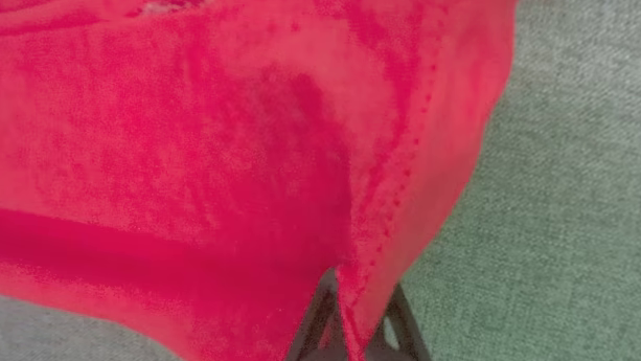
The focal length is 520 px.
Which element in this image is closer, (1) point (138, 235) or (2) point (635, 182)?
(2) point (635, 182)

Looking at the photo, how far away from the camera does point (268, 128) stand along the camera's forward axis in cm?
11.9

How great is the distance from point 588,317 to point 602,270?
0.011 m

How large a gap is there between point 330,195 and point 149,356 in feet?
0.250

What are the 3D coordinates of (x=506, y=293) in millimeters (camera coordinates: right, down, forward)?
(44, 26, 118)

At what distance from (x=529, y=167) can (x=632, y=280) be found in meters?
0.034

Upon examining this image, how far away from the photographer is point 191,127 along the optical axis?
0.127m

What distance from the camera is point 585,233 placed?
0.372ft

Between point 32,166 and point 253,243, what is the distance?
0.066 m

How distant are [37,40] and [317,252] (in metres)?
0.092

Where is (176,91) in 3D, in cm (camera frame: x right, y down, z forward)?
(-3.5, -2.1, 12.7)

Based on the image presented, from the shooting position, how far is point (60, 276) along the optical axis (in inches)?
5.60

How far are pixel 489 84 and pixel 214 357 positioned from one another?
0.092 m

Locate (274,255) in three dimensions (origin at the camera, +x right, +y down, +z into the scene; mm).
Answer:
(-11, 18, 126)

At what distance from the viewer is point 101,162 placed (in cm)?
13.7

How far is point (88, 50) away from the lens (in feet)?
0.437

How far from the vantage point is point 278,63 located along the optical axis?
0.374ft

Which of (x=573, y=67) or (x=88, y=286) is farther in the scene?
(x=88, y=286)

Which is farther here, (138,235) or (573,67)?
(138,235)

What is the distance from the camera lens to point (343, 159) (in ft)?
0.364

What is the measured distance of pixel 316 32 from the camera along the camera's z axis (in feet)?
0.368
